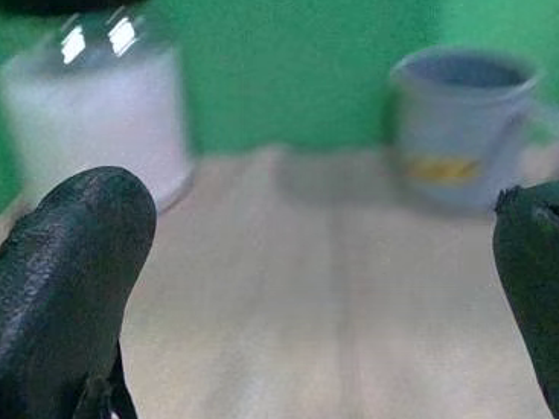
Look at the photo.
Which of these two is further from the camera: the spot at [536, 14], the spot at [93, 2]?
the spot at [536, 14]
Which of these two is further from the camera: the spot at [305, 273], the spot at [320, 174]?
the spot at [320, 174]
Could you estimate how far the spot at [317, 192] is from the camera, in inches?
~16.1 in
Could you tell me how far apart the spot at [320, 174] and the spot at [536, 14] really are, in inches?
~7.0 in
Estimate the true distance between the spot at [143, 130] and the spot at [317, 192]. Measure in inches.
~4.7 in
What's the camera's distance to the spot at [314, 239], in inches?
~14.4 in
